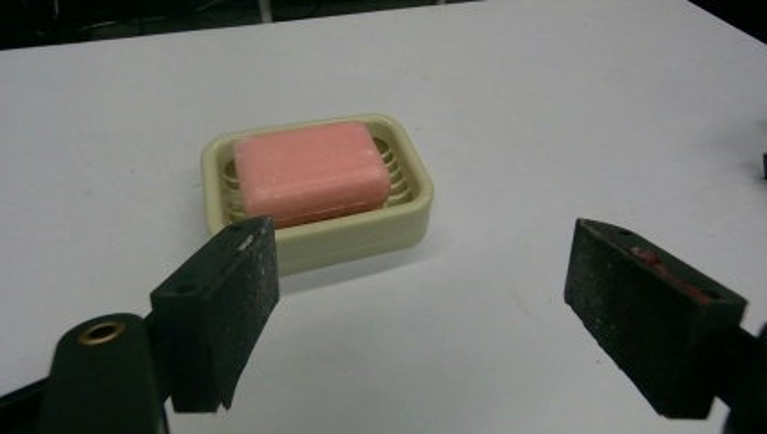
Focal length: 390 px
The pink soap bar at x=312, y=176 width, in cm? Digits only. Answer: 7.3
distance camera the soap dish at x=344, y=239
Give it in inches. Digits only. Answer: 8.1
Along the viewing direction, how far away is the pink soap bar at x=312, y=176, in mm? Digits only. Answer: 200
